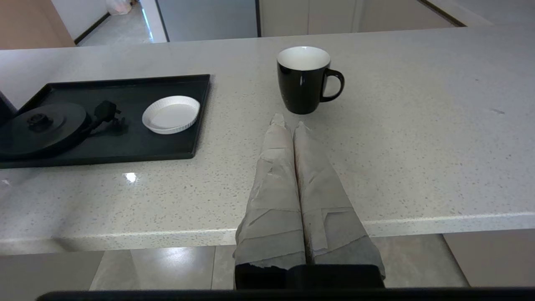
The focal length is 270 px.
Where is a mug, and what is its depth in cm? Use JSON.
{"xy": [307, 80], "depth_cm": 42.6}
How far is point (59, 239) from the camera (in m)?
0.335
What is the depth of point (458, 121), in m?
0.463
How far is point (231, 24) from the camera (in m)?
1.631
